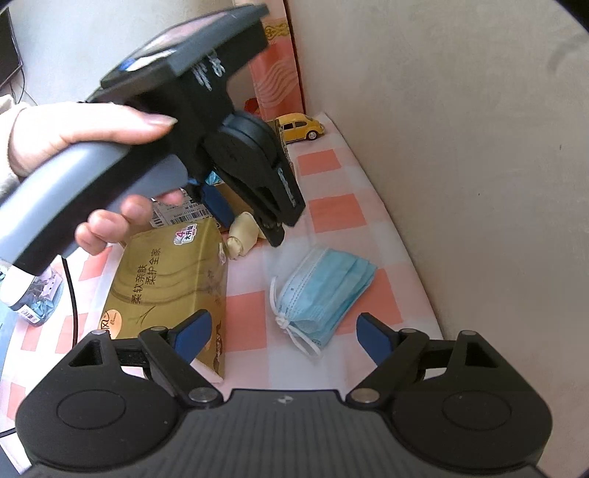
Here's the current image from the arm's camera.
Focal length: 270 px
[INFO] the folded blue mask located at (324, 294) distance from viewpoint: 20.7 cm
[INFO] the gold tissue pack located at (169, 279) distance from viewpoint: 19.9 cm
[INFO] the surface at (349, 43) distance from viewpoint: 26.5 cm
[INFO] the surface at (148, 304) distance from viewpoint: 18.5 cm
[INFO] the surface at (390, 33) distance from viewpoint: 16.3 cm
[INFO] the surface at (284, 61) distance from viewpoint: 70.8 cm
